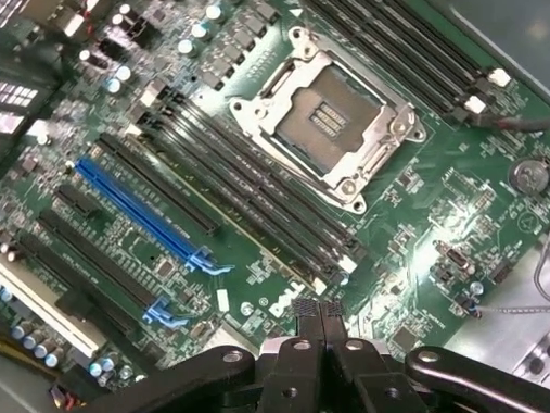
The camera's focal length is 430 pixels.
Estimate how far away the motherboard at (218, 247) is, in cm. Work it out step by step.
Actual span ≈ 31.0 cm
Edges: (106, 386), (421, 0)
Span in the image = √((421 - 106)² + (386 - 0)²) = 498 px
Distance from the camera = focal length × actual span / span in the image = 430 × 31.0 / 498 = 26.8 cm
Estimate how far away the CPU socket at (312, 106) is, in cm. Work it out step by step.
Actual span ≈ 8.4 cm
Edges: (274, 74), (382, 165)
Span in the image = √((382 - 274)² + (165 - 74)²) = 141 px
Distance from the camera = focal length × actual span / span in the image = 430 × 8.4 / 141 = 25.6 cm
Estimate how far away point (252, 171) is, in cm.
26.2
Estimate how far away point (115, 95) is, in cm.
26.5
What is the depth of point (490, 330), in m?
0.278
